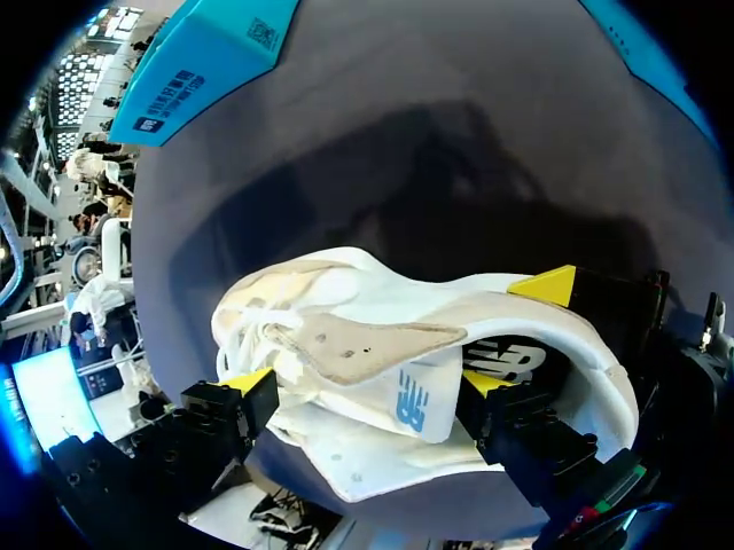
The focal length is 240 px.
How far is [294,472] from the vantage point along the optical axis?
0.271 m

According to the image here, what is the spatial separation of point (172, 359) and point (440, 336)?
553 millimetres

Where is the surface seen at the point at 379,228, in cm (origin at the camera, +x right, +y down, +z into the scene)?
(1.0, -3.8, 17.4)

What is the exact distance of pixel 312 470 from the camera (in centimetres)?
25.3

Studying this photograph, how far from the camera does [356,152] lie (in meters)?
0.172

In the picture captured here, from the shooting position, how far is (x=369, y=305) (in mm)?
111

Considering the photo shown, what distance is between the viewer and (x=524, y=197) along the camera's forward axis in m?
0.132

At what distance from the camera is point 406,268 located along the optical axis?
0.171 metres

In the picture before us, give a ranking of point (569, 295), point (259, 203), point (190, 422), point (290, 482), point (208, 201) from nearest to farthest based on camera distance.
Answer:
point (190, 422) → point (569, 295) → point (259, 203) → point (208, 201) → point (290, 482)

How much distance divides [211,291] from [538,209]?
34.8 centimetres

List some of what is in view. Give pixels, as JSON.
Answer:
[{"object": "tongue", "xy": [379, 350]}]

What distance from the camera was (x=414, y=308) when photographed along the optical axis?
0.101 m

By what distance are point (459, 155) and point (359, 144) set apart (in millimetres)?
77

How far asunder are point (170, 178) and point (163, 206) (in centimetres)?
5.5

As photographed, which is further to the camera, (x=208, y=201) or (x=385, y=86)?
(x=208, y=201)

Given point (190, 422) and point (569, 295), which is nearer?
point (190, 422)

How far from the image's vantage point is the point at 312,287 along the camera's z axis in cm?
13.9

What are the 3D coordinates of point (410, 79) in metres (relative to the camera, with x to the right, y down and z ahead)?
(0.036, -0.163, 0.144)
